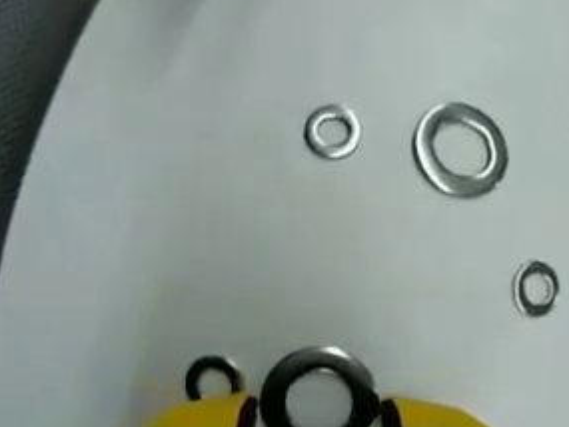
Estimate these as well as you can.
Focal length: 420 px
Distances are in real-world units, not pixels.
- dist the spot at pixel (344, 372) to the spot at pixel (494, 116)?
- My estimate is 10.5cm.
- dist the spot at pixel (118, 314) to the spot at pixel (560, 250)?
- My estimate is 15.4cm.
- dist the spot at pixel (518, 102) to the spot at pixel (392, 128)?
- My estimate is 5.4cm.
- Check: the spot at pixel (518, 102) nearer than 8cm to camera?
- Nope.
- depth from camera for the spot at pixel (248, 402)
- 10.6cm or so.
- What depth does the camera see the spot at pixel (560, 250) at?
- Looks like 12.7cm.
